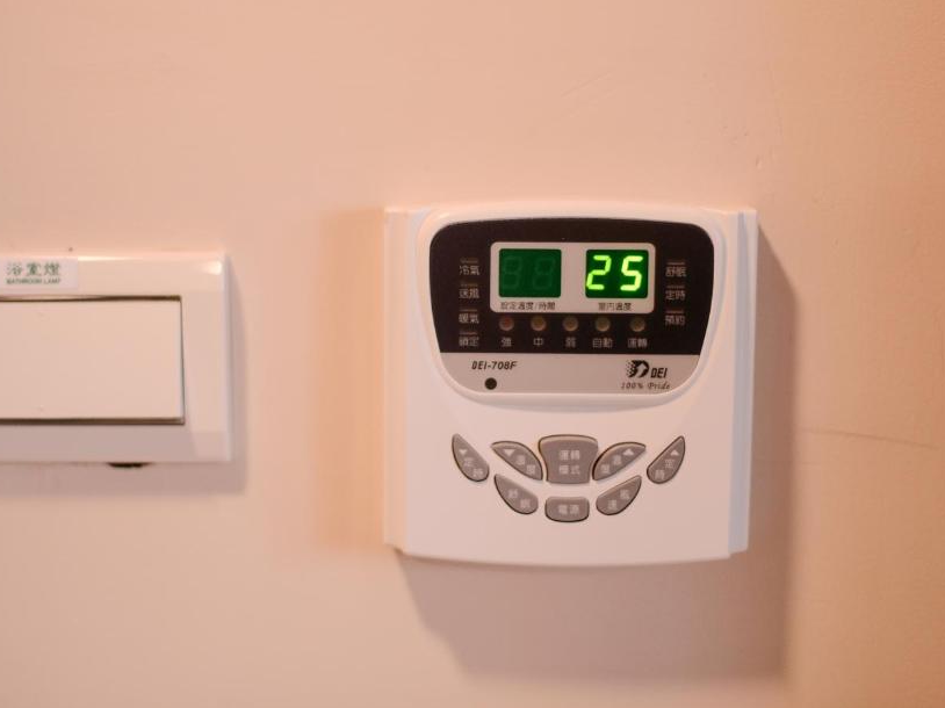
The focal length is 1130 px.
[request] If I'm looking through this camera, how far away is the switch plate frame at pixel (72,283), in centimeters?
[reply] Around 37.4 centimeters
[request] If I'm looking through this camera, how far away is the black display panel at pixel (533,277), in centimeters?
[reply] Around 36.1 centimeters
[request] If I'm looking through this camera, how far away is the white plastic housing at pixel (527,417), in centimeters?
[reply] Around 36.5 centimeters
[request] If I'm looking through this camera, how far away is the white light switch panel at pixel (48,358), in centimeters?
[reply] Around 37.0 centimeters
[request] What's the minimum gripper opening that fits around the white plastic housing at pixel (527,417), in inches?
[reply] Around 4.6 inches
